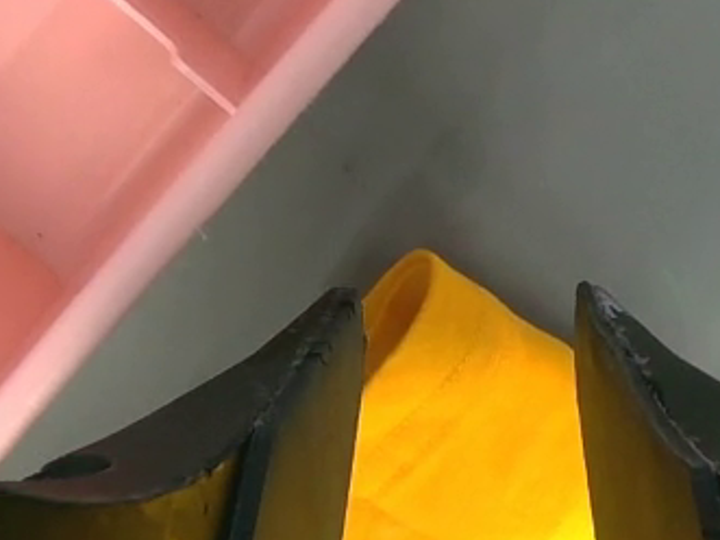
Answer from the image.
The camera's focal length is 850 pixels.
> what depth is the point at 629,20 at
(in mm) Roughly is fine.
177 mm, roughly.
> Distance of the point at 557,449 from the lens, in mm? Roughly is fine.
Around 184 mm.
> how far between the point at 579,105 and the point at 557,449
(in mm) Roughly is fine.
approx 75 mm
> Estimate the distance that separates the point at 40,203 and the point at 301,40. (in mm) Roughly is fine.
About 102 mm.
